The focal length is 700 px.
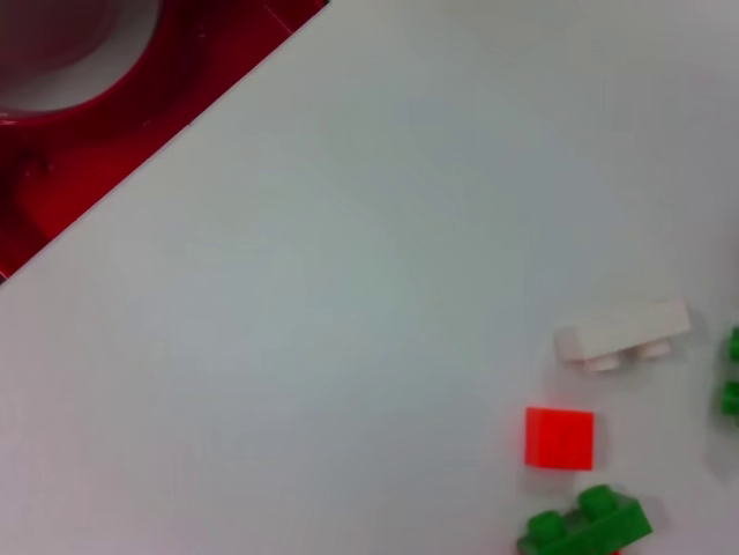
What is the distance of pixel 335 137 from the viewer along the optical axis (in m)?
0.203

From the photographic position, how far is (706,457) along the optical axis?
0.202 meters

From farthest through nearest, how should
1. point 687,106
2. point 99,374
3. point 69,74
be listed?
point 69,74
point 687,106
point 99,374

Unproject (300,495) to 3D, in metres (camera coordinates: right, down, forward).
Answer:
(-0.020, 0.058, 0.189)

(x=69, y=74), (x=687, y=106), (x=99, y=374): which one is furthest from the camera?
(x=69, y=74)

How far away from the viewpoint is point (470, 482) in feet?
0.636

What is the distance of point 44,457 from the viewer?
18.4 centimetres

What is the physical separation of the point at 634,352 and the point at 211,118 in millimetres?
138

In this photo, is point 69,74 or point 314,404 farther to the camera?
point 69,74

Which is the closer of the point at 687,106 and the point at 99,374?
the point at 99,374

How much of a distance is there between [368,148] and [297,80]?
0.029 metres

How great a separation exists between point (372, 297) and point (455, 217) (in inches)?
1.33

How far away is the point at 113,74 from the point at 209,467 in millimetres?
513

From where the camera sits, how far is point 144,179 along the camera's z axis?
0.196 m

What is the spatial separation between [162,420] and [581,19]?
0.170m

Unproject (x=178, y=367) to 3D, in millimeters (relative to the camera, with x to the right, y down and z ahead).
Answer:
(-54, 23, 190)

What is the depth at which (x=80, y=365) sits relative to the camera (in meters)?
0.187

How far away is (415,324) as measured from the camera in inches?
7.80

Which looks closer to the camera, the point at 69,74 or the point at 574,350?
the point at 574,350

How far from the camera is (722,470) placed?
0.662 feet

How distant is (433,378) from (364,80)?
3.50 inches

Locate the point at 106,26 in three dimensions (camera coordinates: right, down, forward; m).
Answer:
(-0.227, -0.214, 0.594)

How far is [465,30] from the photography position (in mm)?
211
